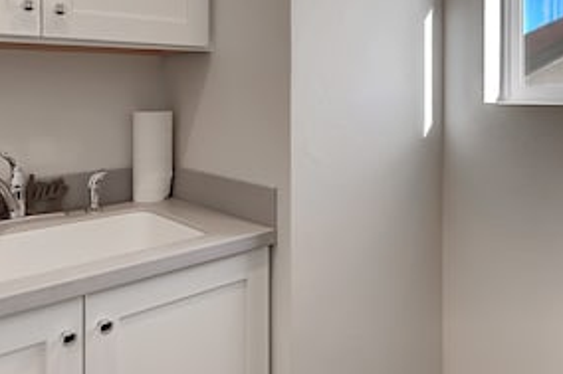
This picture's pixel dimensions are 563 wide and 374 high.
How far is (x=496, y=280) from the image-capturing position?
1.65 m

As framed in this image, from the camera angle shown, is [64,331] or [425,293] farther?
[425,293]

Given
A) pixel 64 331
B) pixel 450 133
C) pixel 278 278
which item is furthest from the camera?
pixel 450 133

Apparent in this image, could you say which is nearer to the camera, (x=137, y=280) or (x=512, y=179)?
(x=137, y=280)

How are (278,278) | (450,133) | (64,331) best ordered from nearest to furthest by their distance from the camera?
(64,331) → (278,278) → (450,133)

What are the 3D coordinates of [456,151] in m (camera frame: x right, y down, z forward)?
(0.57, -0.12, 1.71)

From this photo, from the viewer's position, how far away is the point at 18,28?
4.24 feet

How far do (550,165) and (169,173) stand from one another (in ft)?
3.71

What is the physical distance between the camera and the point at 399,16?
1.56m

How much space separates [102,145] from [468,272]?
48.0 inches

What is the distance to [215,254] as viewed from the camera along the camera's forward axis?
1334mm

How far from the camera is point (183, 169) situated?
1757 mm

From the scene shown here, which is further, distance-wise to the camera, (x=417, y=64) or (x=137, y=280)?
(x=417, y=64)

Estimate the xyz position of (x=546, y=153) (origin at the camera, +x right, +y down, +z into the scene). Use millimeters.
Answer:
(739, -95, 1451)

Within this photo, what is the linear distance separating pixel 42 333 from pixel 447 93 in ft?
4.17

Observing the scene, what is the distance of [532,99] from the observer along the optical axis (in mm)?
1584

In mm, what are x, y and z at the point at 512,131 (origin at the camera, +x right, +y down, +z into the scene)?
(677, -163, 1527)

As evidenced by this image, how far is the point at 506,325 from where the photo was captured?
1.65 metres

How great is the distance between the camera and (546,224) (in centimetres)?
149

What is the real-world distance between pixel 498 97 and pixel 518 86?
0.23 feet

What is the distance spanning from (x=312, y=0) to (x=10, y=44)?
75 cm

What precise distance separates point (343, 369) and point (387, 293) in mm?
242

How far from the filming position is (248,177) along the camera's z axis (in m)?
1.51
